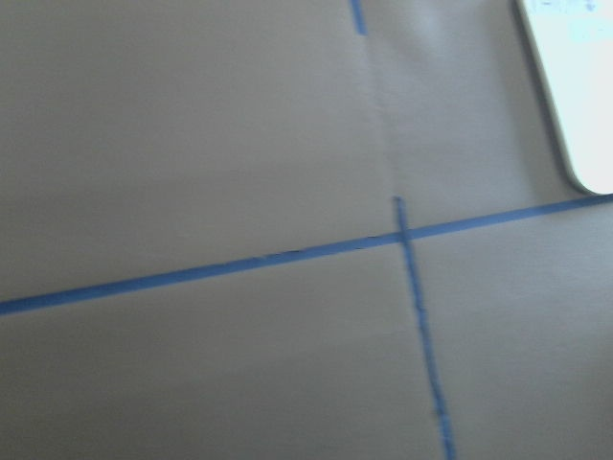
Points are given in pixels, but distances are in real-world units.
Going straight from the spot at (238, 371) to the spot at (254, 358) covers 15 mm.
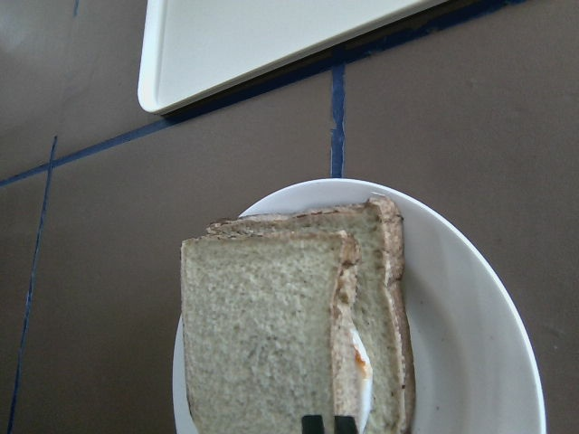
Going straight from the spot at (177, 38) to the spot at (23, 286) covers 343 mm.
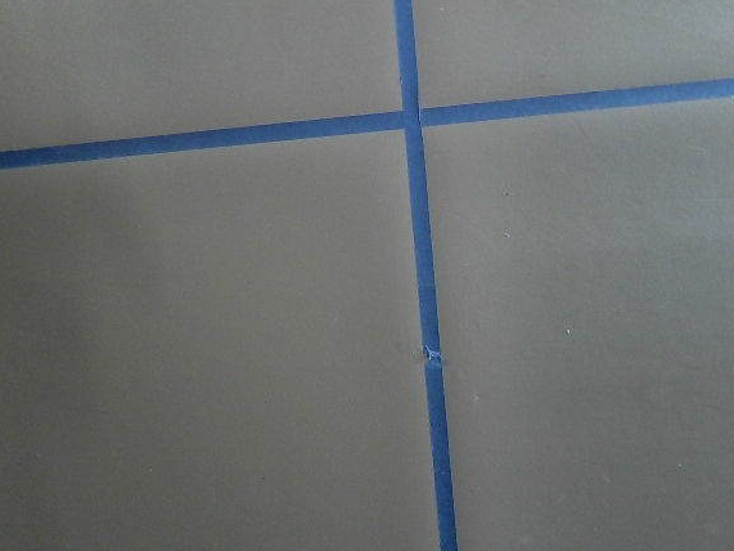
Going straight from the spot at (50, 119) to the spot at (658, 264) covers 358 mm.
